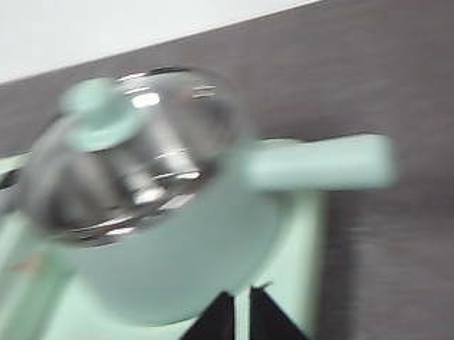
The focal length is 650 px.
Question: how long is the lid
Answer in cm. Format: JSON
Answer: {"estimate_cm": 15.1}

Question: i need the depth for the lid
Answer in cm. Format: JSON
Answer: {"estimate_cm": 40.2}

